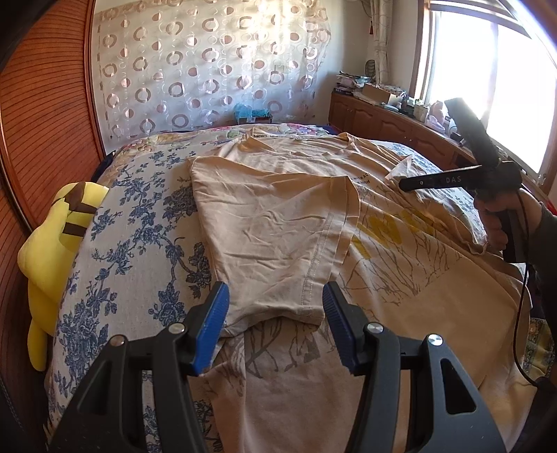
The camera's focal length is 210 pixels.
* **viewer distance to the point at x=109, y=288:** 144mm
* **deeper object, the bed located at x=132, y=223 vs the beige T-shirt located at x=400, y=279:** the bed
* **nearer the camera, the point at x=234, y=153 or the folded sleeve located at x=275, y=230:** the folded sleeve located at x=275, y=230
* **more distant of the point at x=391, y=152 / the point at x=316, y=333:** the point at x=391, y=152
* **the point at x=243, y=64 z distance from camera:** 1503mm
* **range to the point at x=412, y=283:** 166mm
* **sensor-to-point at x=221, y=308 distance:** 100mm
